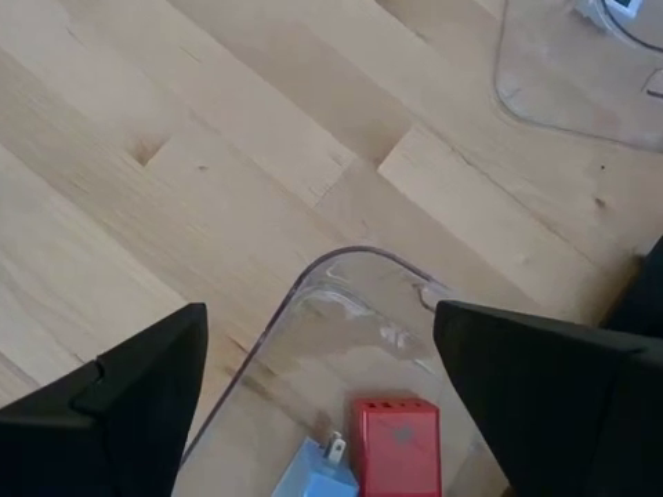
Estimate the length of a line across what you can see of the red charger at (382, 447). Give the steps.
Real size ≈ 4.9 cm
Edge pixels: (351, 449), (438, 446)
Size in pixels = √((438 − 351)² + (449 − 446)²) = 87 px
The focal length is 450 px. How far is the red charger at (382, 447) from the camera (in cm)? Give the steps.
Distance from the camera = focal length × real size ÷ size in pixels = 450 × 4.9 ÷ 87 = 25.3 cm
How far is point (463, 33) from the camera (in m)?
0.31
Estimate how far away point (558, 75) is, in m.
0.31
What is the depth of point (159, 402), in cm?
7.7
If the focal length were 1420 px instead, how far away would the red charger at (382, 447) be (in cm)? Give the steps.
Distance from the camera = focal length × real size ÷ size in pixels = 1420 × 4.9 ÷ 87 = 80.0 cm
